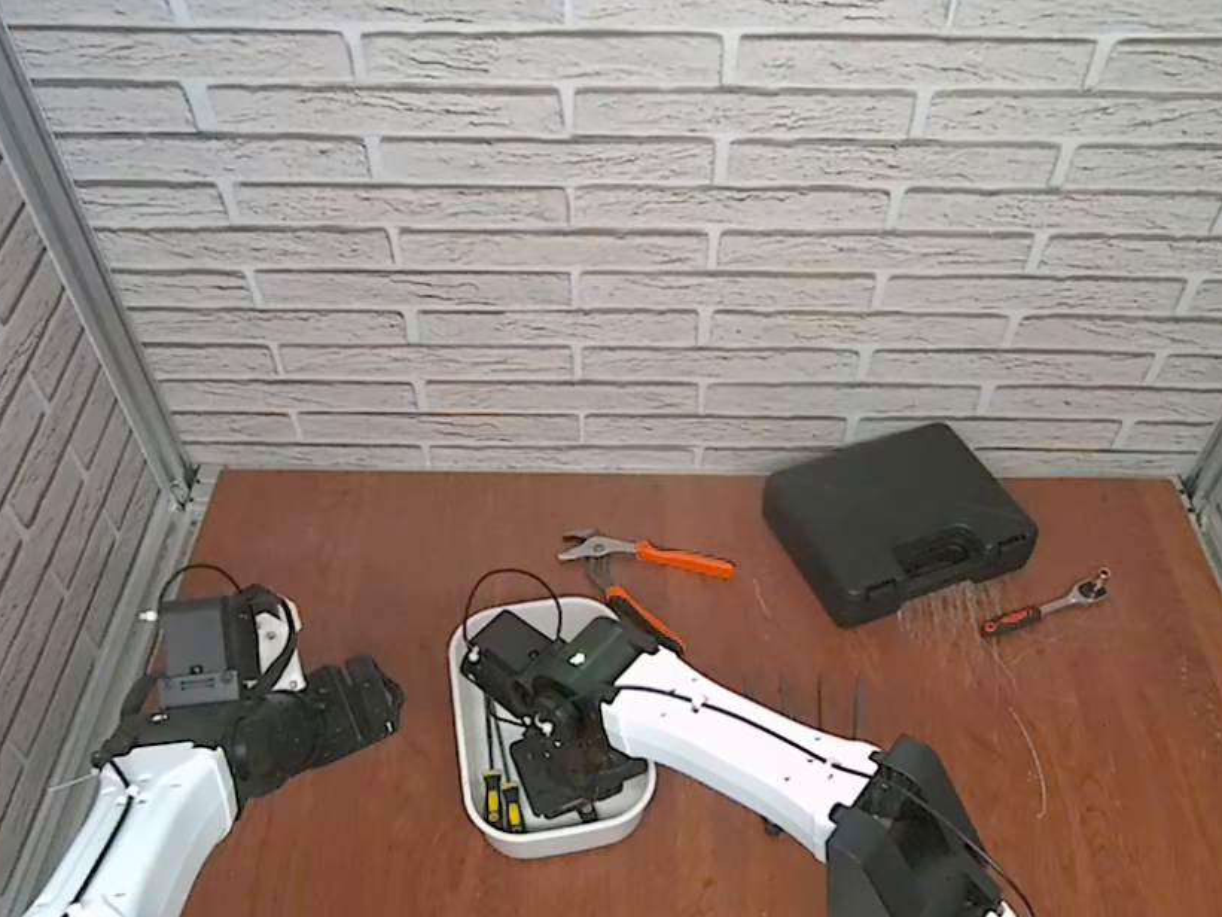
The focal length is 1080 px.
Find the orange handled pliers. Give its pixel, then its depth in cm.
(596, 544), 116.1 cm
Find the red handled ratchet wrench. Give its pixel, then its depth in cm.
(1090, 590), 111.5 cm
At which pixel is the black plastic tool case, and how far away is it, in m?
(933, 512), 1.148 m
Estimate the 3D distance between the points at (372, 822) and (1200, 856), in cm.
73.4
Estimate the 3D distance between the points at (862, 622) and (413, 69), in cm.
66.2
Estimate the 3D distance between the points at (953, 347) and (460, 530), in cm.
56.4
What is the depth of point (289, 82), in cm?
92.1
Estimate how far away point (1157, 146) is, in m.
0.969
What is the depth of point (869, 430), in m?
1.218
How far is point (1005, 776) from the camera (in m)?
0.992
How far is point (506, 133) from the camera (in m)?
0.959
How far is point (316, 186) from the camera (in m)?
1.005
